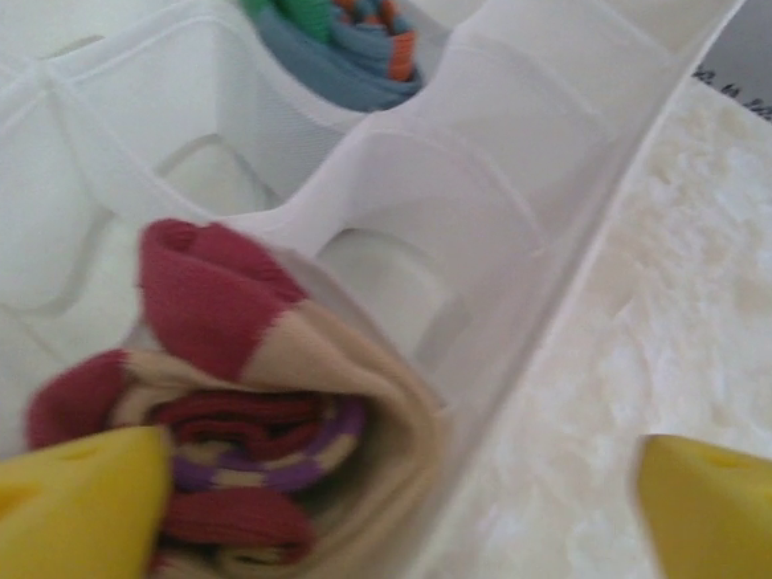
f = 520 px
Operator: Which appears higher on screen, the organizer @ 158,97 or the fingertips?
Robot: the organizer @ 158,97
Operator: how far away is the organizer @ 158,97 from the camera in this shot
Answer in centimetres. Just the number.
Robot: 19.6
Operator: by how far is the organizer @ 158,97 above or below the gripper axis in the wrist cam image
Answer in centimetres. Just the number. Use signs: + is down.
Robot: -4.4
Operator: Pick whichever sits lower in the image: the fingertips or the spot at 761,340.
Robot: the fingertips
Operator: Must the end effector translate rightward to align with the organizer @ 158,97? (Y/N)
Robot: N
